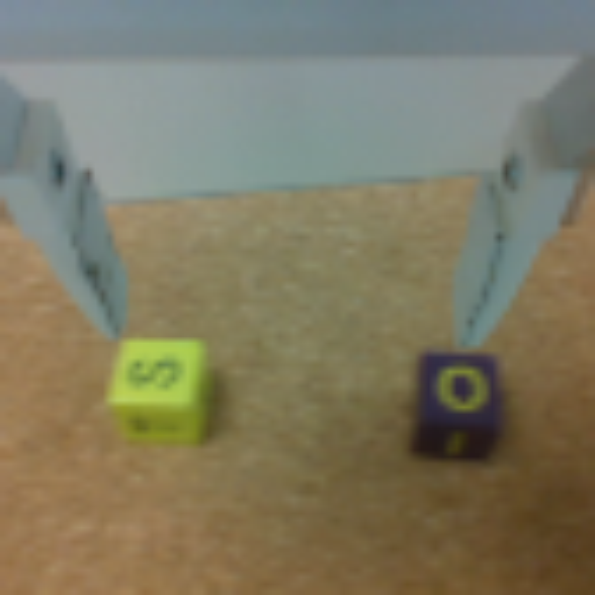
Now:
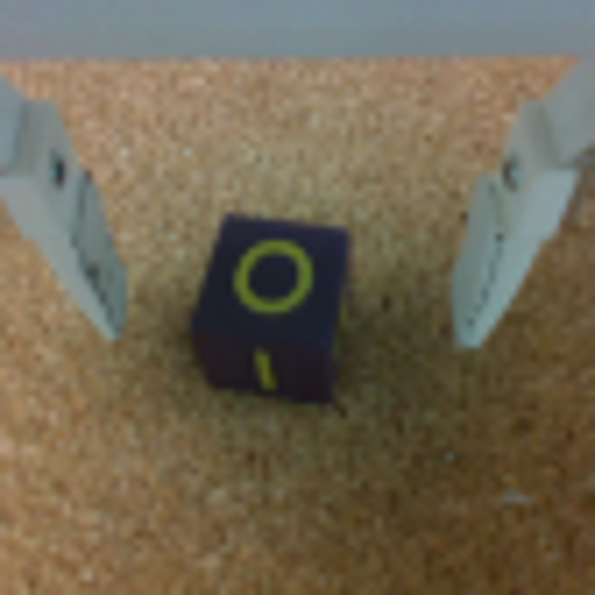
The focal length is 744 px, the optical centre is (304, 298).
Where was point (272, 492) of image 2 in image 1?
[469, 515]
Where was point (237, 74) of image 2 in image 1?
[375, 246]
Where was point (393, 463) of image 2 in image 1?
[535, 494]
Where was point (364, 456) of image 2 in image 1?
[518, 491]
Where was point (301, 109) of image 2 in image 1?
[423, 269]
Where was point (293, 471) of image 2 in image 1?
[478, 502]
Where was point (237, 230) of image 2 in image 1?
[434, 360]
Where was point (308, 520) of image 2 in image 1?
[494, 530]
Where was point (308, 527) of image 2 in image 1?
[495, 534]
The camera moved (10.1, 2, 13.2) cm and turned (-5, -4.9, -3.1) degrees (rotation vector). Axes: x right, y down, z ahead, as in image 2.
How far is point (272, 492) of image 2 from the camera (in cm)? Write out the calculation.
Match in image 1: (469, 515)
Lens distortion: small
With the camera's turn undone = (469, 515) rotated by (5, 4.9, 3.1) degrees = (522, 460)
Shift in x = 522 - 272 = 250 px
Pixels from centre = 522 - 304 = 218 px
Depth = (focal length × move right - pixels from centre × move ahead) / shift = (744 × 10.1 - 218 × 13.2) / 250 = (7514.4 - 2877.6) / 250 = 4636.8 / 250 = 18.5 cm
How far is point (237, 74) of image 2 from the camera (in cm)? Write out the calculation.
Match in image 1: (375, 246)
Lens distortion: small
With the camera's turn undone = (375, 246) rotated by (5, 4.9, 3.1) degrees = (445, 185)
Shift in x = 445 - 237 = 208 px
Pixels from centre = 445 - 304 = 141 px
Depth = (focal length × move right - pixels from centre × move ahead) / shift = (744 × 10.1 - 141 × 13.2) / 208 = (7514.4 - 1861.2) / 208 = 5653.2 / 208 = 27.2 cm
